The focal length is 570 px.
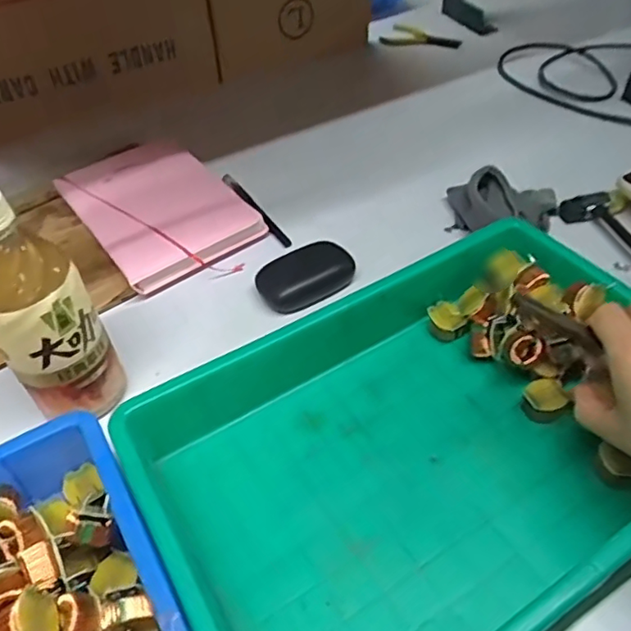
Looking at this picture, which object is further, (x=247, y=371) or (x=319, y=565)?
(x=247, y=371)

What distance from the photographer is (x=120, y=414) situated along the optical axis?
1.213ft

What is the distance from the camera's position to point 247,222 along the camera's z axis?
0.580 m

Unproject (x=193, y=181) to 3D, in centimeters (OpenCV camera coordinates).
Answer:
(-13.2, -14.5, 62.1)

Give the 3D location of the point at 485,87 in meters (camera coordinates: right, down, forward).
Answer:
(0.302, -0.405, 1.018)

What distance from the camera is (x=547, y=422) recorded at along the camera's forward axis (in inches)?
16.25

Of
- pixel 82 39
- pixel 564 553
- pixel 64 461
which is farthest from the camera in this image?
pixel 82 39

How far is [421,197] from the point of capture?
61.5cm

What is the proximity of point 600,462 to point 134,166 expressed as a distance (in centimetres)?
53.7

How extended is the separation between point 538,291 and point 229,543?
0.304 m

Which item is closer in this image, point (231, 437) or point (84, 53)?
point (231, 437)

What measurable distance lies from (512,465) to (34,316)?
0.335 m

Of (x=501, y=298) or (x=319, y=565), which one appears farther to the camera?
(x=501, y=298)

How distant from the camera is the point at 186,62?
77.8cm

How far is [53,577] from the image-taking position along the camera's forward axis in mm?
302

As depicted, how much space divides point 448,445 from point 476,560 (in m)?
0.082

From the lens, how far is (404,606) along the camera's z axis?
0.341 meters

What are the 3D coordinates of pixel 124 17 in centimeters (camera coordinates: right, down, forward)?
(-23.9, -37.3, 71.9)

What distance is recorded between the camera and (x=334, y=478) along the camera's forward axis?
1.312 ft

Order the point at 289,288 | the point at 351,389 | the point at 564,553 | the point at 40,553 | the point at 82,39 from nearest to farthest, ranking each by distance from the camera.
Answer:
the point at 40,553 < the point at 564,553 < the point at 351,389 < the point at 289,288 < the point at 82,39

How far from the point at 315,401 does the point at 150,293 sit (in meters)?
0.197

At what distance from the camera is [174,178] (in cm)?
62.5

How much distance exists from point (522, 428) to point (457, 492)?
7.1 centimetres
